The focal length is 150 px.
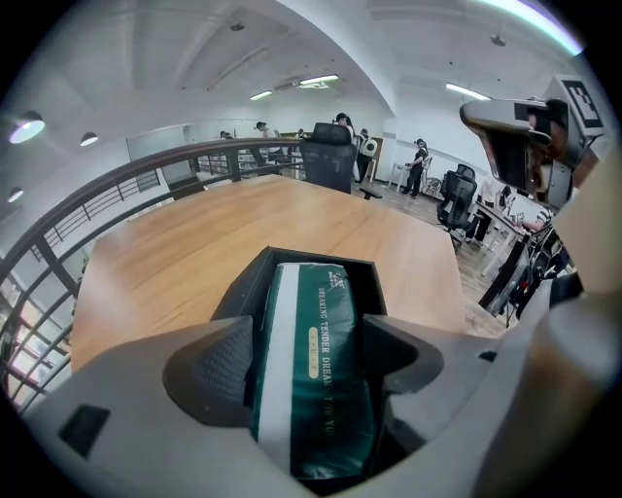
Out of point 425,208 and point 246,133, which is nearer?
point 425,208

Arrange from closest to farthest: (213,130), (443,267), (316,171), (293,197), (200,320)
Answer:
(200,320)
(443,267)
(293,197)
(316,171)
(213,130)

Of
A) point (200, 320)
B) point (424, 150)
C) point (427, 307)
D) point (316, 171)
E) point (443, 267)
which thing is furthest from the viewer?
point (424, 150)

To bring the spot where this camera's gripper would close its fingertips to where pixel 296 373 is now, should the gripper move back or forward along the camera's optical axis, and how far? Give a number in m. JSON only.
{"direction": "back", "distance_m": 0.046}

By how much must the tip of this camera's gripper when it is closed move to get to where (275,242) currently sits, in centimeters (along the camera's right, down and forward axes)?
(-8.7, -6.6, 22.4)

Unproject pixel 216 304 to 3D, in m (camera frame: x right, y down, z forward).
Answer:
(-0.147, 0.090, 0.201)

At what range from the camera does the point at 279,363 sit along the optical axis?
6.8 cm

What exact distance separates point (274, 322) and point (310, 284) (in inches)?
1.39

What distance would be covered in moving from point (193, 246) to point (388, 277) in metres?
0.44

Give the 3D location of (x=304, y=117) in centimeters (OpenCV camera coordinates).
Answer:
(-17.8, -459.3, 416.0)

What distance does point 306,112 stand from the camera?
4037 mm

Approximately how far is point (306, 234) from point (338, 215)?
161mm

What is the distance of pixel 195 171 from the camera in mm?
4283

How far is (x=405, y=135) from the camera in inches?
127.94

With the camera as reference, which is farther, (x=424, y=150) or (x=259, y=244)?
(x=424, y=150)

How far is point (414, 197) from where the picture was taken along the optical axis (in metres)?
3.54

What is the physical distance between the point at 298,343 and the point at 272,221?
0.37 metres

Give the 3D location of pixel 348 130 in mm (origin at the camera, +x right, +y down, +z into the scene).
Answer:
(318, -967, 1006)

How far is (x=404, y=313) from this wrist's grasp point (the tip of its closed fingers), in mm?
188

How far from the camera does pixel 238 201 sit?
513 mm

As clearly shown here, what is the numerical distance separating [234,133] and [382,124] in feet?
17.17

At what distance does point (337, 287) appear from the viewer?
0.332 ft

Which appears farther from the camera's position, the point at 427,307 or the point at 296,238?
the point at 296,238

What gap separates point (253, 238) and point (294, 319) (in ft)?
0.95

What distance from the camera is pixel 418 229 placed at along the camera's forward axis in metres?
0.45

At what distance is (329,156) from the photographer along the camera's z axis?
3.589 feet

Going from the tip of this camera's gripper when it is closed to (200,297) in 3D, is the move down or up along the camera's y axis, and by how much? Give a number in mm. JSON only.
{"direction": "down", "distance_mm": 29}
